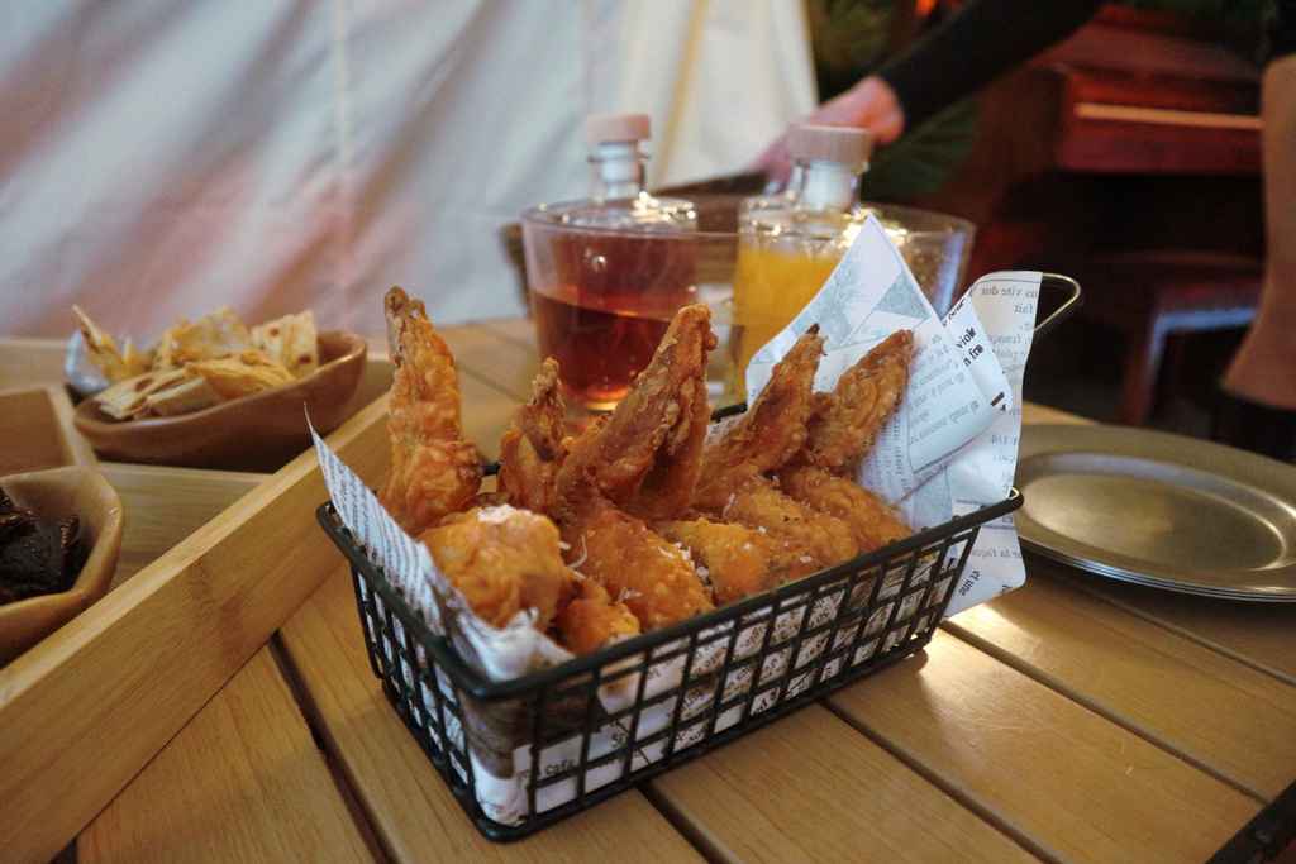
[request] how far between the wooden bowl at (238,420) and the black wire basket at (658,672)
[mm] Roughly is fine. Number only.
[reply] 242
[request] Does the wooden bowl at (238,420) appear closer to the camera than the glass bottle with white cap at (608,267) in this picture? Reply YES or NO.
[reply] YES
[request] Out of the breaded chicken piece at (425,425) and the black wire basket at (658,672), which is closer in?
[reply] black wire basket
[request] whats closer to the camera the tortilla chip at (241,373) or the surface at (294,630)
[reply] surface at (294,630)
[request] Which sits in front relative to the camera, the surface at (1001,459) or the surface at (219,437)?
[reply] surface at (1001,459)
